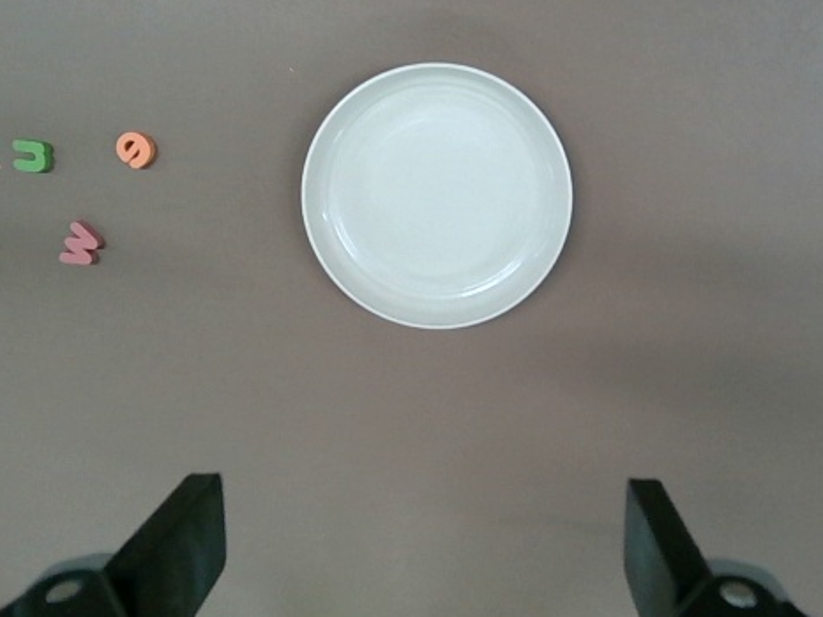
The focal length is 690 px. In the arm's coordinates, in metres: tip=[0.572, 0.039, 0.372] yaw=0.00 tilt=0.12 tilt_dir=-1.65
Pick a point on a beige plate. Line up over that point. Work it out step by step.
Beige plate: pixel (437, 195)
Going straight down, the gripper lands at: (461, 211)
Error right in the image ~ -0.018 m
Error up in the image ~ 0.013 m
Image right, in the arm's axes = (cos(yaw), sin(yaw)) = (cos(0.00), sin(0.00)) = (1.000, 0.000)
Image up, in the arm's axes = (-sin(yaw), cos(yaw)) = (0.000, 1.000)
Move = error right * image right + error up * image up = -0.018 * (1.000, 0.000) + 0.013 * (0.000, 1.000) = (-0.018, 0.013) m
Goal = tip + move = (0.572, 0.039) + (-0.018, 0.013) = (0.554, 0.052) m
Length of the move = sqrt((-0.018)**2 + 0.013**2) = 0.022 m
Lined up to begin with (within 0.02 m)? 0.022 >= 0.02, so no
